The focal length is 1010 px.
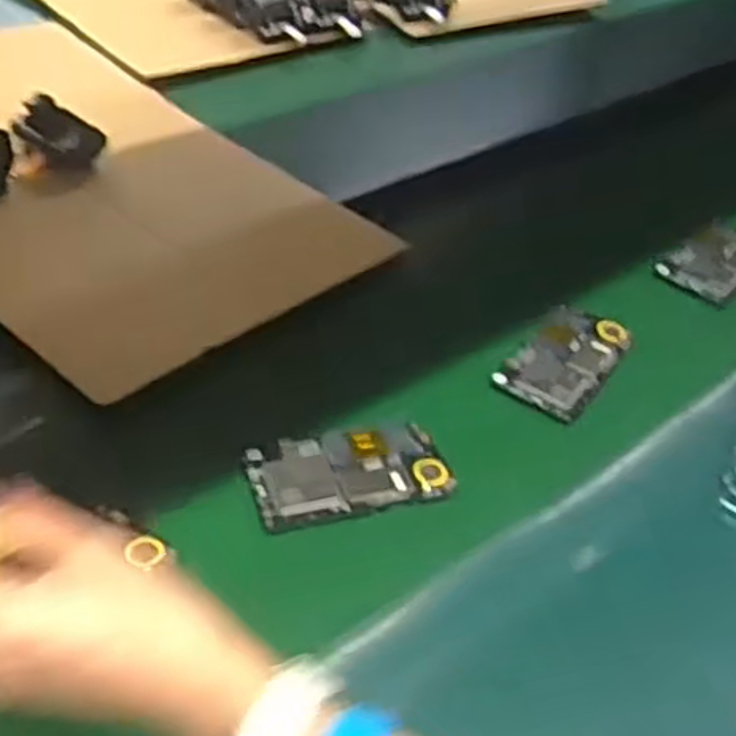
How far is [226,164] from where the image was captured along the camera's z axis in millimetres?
860

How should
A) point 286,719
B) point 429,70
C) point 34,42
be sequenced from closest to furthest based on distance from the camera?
point 286,719 → point 34,42 → point 429,70

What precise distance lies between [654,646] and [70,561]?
359mm

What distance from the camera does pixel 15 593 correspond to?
1.322 feet

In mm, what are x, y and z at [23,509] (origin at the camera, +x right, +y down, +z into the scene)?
(-150, 61, 441)

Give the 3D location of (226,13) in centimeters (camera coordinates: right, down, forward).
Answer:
(-15.4, -38.7, 109.6)

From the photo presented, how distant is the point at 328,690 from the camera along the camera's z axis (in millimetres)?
417

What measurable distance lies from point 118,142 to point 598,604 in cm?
56.1

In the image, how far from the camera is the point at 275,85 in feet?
3.535

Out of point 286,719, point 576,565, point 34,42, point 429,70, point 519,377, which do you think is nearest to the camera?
point 286,719

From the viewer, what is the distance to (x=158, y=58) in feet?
3.530

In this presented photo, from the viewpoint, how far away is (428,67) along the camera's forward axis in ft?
3.682

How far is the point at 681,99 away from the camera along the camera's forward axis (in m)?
0.947

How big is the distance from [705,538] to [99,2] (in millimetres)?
881

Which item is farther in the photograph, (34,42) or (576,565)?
(34,42)

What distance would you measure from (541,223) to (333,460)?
0.630 metres

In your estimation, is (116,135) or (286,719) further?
(116,135)

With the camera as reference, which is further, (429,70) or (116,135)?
(429,70)

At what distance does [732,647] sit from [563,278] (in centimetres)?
65.9

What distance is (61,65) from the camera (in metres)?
0.951

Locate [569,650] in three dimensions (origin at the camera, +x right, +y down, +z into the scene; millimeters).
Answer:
(122, 171, 617)

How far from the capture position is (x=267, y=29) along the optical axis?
3.535 ft

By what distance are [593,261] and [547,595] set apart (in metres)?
0.587
